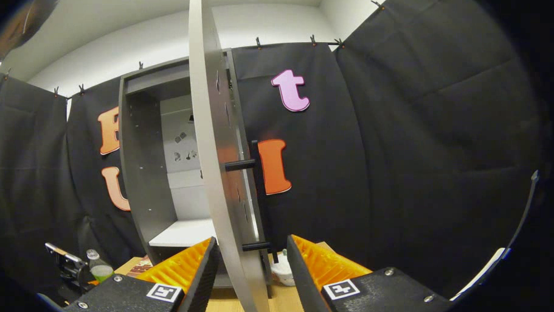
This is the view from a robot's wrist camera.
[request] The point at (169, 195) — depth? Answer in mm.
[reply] 266 millimetres.
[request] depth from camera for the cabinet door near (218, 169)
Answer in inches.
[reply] 2.3 inches.
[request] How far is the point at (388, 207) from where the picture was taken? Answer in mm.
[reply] 395 millimetres.
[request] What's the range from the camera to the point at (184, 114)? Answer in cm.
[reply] 27.8 centimetres.
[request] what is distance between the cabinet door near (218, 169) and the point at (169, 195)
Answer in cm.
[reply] 26.2 centimetres.
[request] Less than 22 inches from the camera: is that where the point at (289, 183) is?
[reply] Yes.
